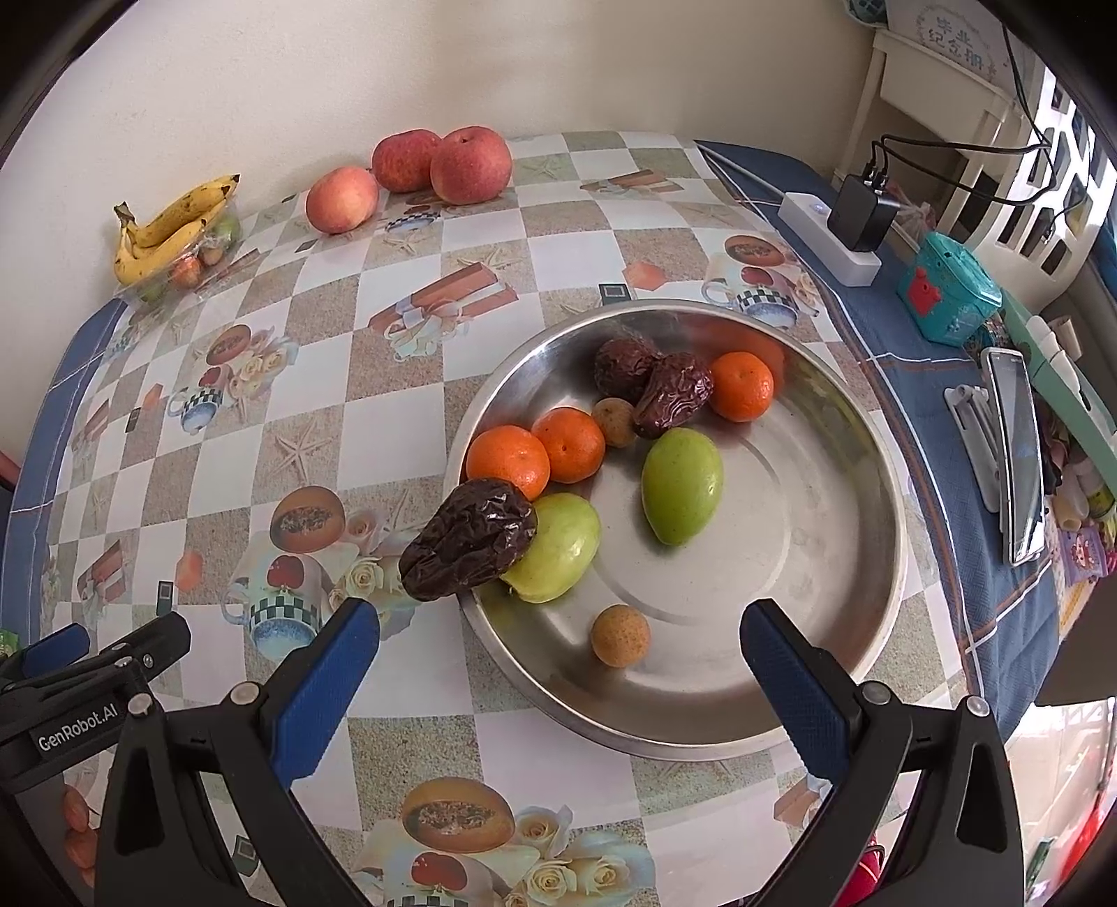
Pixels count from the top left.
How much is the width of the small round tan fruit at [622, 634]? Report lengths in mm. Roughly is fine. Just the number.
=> 25
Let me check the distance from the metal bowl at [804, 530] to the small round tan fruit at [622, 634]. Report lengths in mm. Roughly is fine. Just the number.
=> 118
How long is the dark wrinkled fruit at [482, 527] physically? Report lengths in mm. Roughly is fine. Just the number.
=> 54
